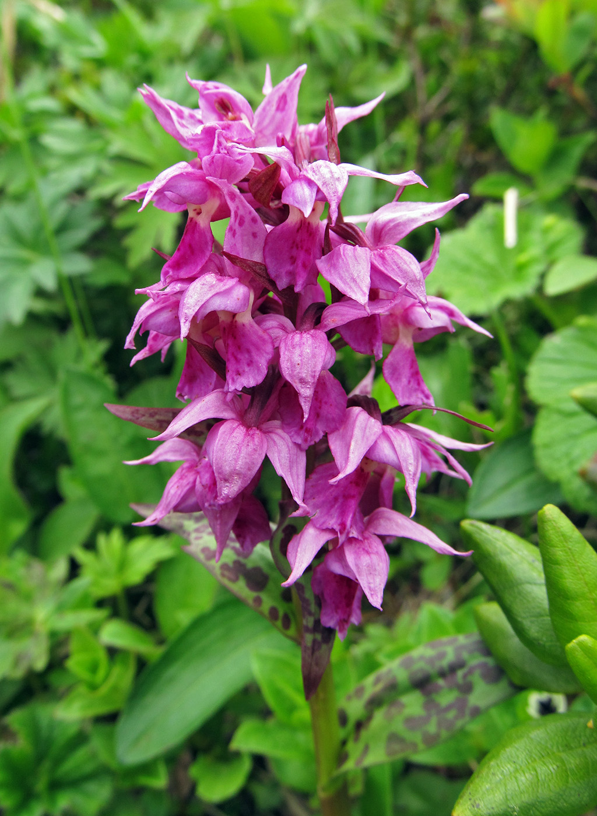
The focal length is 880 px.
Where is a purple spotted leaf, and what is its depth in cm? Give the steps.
Pixel: (419, 701)
Edge pixels: (342, 745), (492, 658)
Apparent size = sqrt((492 - 342)^2 + (745 - 658)^2) = 173 px
Real size ≈ 3.1 cm
Distance = focal length * real size / apparent size = 880 * 3.1 / 173 = 15.8 cm
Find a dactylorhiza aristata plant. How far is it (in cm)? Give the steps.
Pixel: (290, 338)
Edge pixels: (232, 90), (343, 636)
Apparent size = sqrt((343 - 232)^2 + (636 - 90)^2) = 557 px
Real size ≈ 8.0 cm
Distance = focal length * real size / apparent size = 880 * 8.0 / 557 = 12.6 cm
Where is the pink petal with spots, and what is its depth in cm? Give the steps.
Pixel: (407, 530)
Edge pixels: (369, 516), (470, 554)
Apparent size = sqrt((470 - 369)^2 + (554 - 516)^2) = 108 px
Real size ≈ 1.6 cm
Distance = focal length * real size / apparent size = 880 * 1.6 / 108 = 13.0 cm
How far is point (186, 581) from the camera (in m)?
0.217
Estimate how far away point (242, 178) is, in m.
0.124
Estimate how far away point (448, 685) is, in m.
0.155
